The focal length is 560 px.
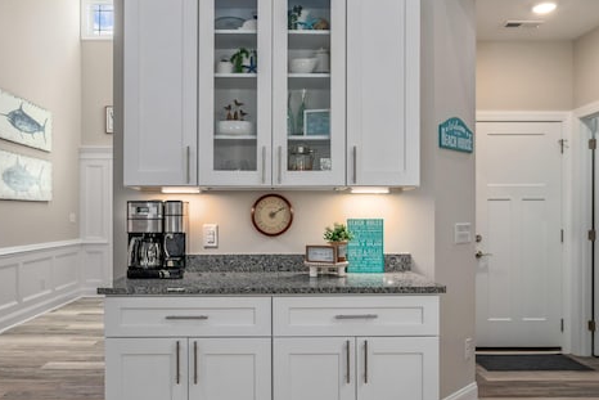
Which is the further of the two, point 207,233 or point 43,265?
point 43,265

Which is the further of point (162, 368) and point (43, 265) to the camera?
point (43, 265)

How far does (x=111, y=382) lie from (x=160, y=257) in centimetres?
68

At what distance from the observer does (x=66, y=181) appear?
26.1ft

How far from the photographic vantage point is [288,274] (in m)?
3.03

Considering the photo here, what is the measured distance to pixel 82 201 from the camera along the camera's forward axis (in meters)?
8.49

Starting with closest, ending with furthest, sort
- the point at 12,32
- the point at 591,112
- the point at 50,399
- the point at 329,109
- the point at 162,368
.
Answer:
the point at 162,368, the point at 329,109, the point at 50,399, the point at 591,112, the point at 12,32

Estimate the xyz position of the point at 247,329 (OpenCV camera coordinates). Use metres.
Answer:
(-0.24, 0.59, 2.52)

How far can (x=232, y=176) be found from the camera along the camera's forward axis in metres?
2.87

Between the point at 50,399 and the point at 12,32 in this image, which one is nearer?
the point at 50,399

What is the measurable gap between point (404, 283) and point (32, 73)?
5.92 m

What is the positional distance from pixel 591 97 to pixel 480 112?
872mm

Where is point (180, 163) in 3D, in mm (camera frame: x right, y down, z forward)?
(-603, -181, 2838)

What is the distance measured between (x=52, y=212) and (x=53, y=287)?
1.00 meters

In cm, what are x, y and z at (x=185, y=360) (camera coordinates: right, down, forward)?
(-51, 72, 248)

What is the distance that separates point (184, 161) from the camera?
2831 millimetres

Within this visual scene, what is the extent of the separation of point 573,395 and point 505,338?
1.17 m

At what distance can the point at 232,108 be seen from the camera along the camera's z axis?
2.93 metres

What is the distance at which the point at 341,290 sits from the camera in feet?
8.37

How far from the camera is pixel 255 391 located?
2.50 m

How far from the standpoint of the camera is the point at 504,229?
506 cm

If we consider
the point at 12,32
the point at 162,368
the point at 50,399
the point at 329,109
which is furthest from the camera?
the point at 12,32

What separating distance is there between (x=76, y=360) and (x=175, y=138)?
107 inches
